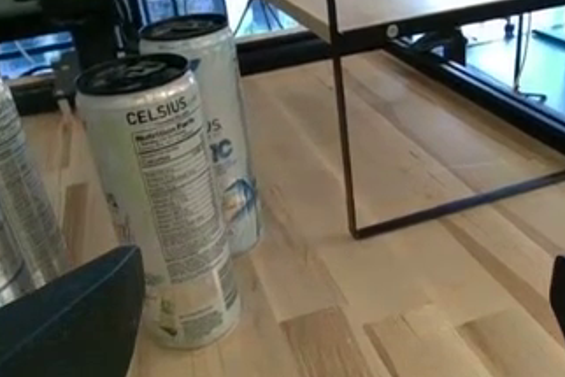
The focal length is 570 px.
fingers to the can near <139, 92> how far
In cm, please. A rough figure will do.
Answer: I estimate 17 centimetres.
